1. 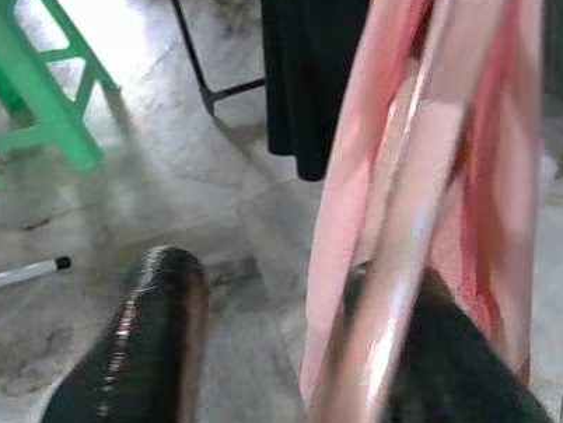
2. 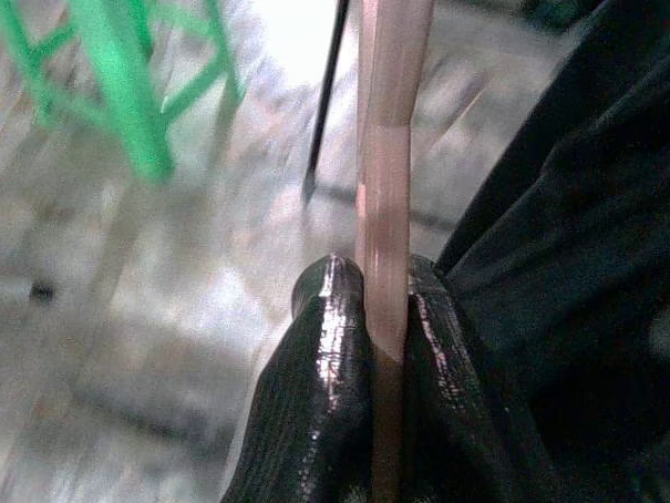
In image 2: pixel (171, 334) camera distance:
0.744 m
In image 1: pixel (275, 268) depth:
1.026 m
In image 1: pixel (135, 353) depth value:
0.066 m
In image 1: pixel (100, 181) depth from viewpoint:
1.264 m
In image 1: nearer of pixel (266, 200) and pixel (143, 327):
Pixel (143, 327)
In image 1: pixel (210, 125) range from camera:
1.306 m
